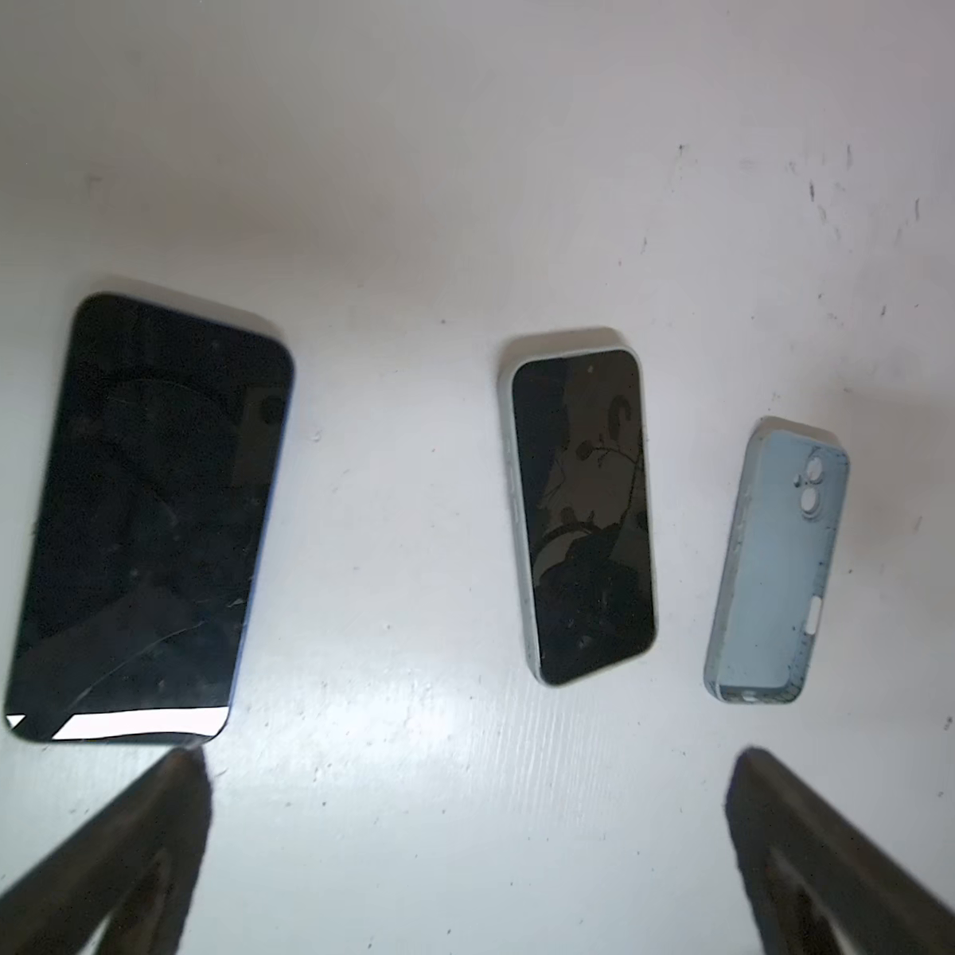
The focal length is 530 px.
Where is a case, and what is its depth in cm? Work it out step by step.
Location: (775, 566)
Opposite edges: (752, 701), (804, 426)
Apparent size = √((804 − 752)² + (701 − 426)²) = 280 px
Actual size ≈ 15.8 cm
Depth = focal length × actual size ÷ apparent size = 530 × 15.8 ÷ 280 = 29.9 cm
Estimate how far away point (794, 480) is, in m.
0.318
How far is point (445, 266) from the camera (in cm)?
22.7
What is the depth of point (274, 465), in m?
0.203
